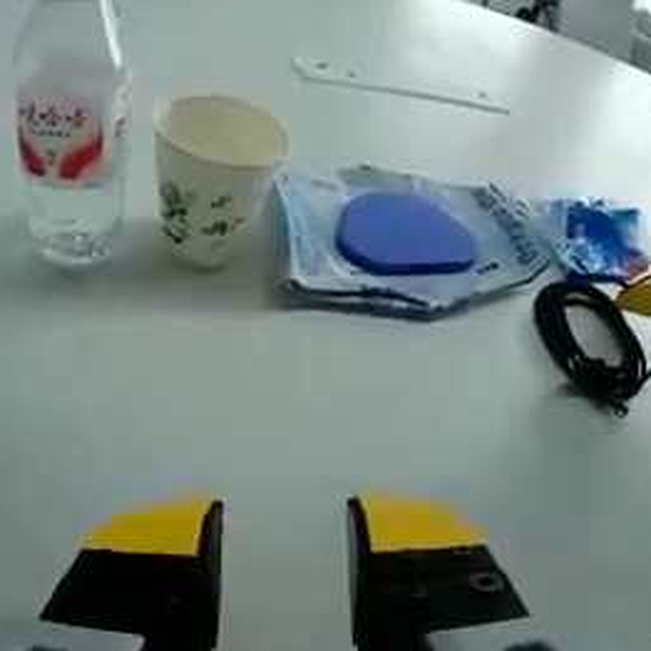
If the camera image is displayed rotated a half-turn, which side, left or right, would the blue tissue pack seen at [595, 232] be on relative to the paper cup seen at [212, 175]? left
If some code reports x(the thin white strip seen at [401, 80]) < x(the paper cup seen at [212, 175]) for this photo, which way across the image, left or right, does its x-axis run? left
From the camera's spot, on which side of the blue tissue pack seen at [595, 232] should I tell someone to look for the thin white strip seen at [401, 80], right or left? left
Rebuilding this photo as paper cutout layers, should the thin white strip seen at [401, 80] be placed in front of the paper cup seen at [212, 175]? no
